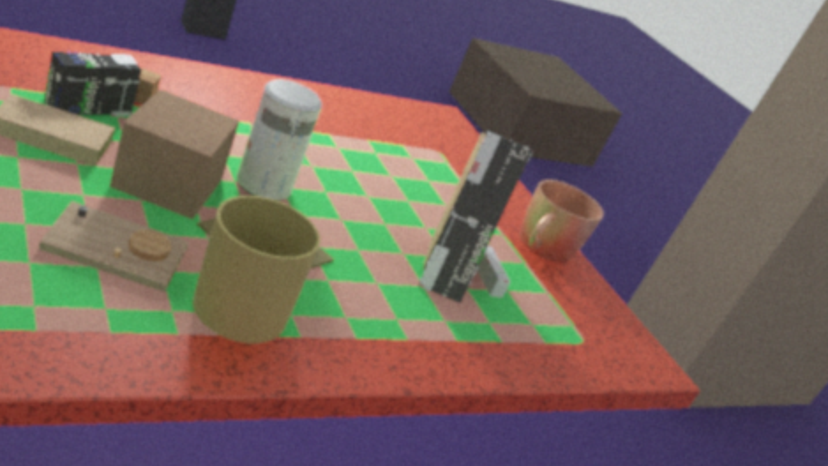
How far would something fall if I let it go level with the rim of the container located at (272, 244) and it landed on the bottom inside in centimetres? 9.3 cm
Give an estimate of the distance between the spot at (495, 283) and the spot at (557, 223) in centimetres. 15.0 cm
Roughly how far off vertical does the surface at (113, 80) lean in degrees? 0°
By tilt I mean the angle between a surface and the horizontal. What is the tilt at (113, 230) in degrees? 0°
